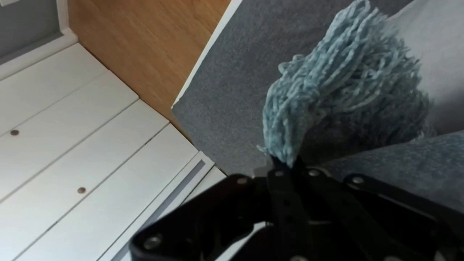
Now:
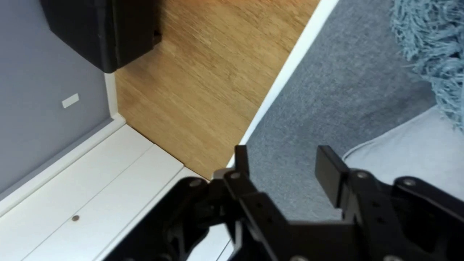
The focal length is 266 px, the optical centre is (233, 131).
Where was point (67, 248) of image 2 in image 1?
[4, 161]
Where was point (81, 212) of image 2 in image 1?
[20, 128]
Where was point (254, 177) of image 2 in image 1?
[201, 104]
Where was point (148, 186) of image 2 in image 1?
[97, 112]
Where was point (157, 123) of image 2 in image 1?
[112, 46]
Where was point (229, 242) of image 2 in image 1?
[175, 174]
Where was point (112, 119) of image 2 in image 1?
[62, 34]
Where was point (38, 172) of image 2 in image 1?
out of view
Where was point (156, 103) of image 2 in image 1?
[113, 23]
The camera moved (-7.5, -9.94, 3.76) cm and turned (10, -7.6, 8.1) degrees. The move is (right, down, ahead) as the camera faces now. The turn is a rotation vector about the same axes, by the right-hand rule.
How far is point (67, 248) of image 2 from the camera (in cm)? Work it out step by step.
Match in image 1: (4, 161)
Lens distortion: small
Corrected for the turn = (4, 161) rotated by (-10, 7.6, -8.1) degrees = (60, 232)
Shift in y = 232 - 248 = -16 px
Pixels from centre = 232 - 131 = 101 px
Depth = (focal length * move down - pixels from centre * move ahead) / shift = (266 * (-9.94) - 101 * 3.76) / (-16) = (-2644.04 - 379.76) / (-16) = -3023.8 / (-16) = 189.0 cm
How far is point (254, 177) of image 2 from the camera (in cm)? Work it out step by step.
Match in image 1: (201, 104)
Lens distortion: small
Corrected for the turn = (201, 104) rotated by (-10, 7.6, -8.1) degrees = (236, 153)
Shift in y = 153 - 177 = -24 px
Pixels from centre = 153 - 131 = 22 px
Depth = (focal length * move down - pixels from centre * move ahead) / shift = (266 * (-9.94) - 22 * 3.76) / (-24) = (-2644.04 - 82.72) / (-24) = -2726.76 / (-24) = 113.6 cm
